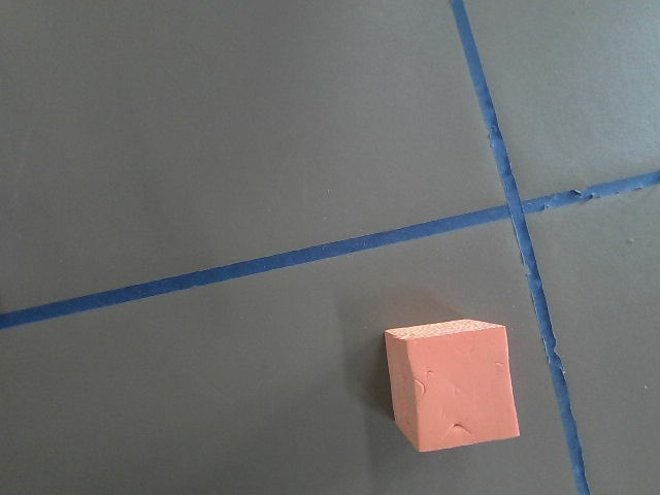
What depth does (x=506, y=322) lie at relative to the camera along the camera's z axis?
0.338 m

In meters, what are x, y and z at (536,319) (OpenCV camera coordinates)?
(0.147, 0.049, 0.340)

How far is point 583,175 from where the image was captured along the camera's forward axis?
1.156 ft

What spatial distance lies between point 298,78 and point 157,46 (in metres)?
0.100

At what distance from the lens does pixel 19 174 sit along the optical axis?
0.318 metres

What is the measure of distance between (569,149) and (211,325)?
0.941 feet

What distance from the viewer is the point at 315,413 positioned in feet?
1.052

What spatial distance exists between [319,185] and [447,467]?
21.2cm

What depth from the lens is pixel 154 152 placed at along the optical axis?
327 mm

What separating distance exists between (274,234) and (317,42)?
0.466 feet

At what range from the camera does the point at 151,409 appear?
31.2 cm

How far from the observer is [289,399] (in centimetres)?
32.0

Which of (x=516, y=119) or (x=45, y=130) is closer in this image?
(x=45, y=130)

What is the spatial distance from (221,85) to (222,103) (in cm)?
1.3

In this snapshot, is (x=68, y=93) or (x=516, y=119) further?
(x=516, y=119)

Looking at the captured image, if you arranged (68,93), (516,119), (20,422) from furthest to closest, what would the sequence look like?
(516,119) → (68,93) → (20,422)

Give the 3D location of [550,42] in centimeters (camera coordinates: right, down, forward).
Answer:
(16.6, -15.6, 35.9)

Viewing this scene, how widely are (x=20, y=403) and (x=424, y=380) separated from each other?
0.255 meters

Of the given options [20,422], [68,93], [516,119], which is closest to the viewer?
[20,422]

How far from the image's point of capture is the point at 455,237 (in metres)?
0.340

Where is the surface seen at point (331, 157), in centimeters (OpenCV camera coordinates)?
(0.1, -6.5, 33.7)

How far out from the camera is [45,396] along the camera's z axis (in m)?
0.307

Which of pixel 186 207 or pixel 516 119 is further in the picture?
pixel 516 119
